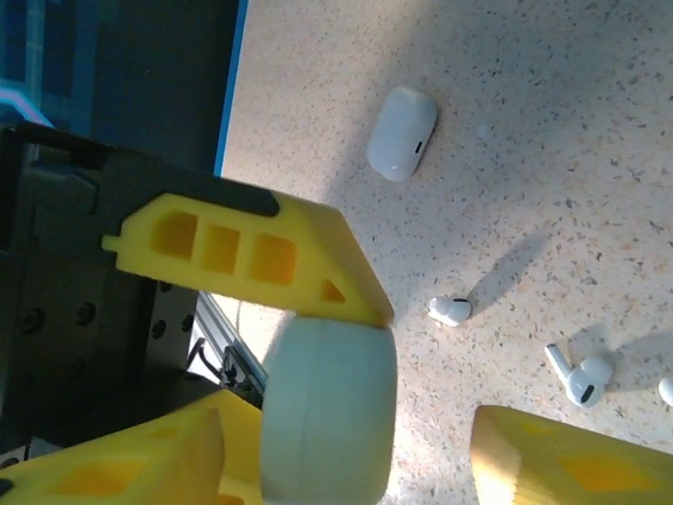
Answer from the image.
[request] So which is further, the spot at pixel [108, 316] or the spot at pixel [417, 141]?
[reply] the spot at pixel [417, 141]
[request] Depth reading at the spot at pixel [416, 98]?
[reply] approximately 29.8cm
[request] Which is at less depth: the spot at pixel [431, 447] or the spot at pixel [148, 55]?
[reply] the spot at pixel [431, 447]
[request] I need the actual distance from the spot at pixel [108, 316] to the spot at pixel [143, 44], not the on-screen one.
[reply] approximately 61.1cm
[request] what depth is the spot at pixel [143, 44] at
[reply] approximately 63.0cm
[request] What distance is the spot at pixel [246, 46] from the camera at?
[reply] approximately 60.7cm
